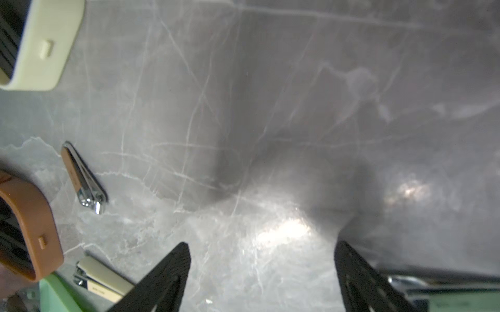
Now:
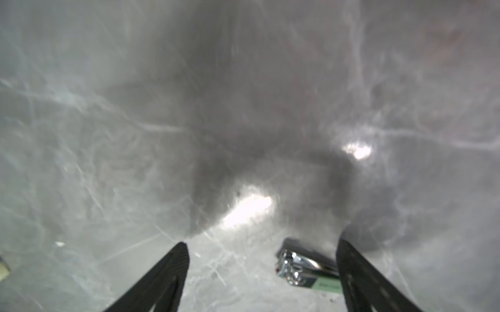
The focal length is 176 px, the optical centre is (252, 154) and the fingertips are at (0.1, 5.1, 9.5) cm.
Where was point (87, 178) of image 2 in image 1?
[260, 263]
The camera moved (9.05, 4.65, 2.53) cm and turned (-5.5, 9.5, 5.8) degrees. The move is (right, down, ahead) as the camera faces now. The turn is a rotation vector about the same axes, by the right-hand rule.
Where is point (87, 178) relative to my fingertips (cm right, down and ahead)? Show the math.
Match in image 1: (260, 263)
Lens distortion: small
Without the rotation = (260, 263) rotated by (5.5, -9.5, -5.8) degrees = (241, 241)
Parallax in x = 241 - 87 = 154 px
Pixels from centre = 241 - 252 = -11 px
Depth = (focal length × move right - pixels from centre × move ahead) / parallax = (176 × 9.05 - (-11) × 2.53) / 154 = (1592.8 - (-27.83)) / 154 = 1620.63 / 154 = 10.5 cm
Right of the camera = (x - centre x) × depth / focal length = (87 - 252) × 10.5 / 176 = -9.8 cm
Down from the camera = (y - centre y) × depth / focal length = (178 - 154) × 10.5 / 176 = 1.4 cm
Offset = (right, down, depth) - fingertips = (-9.8, 1.4, 10.5) - (0.1, 5.1, 9.5) = (-9.9, -3.7, 1.0) cm
Between the fingers? no
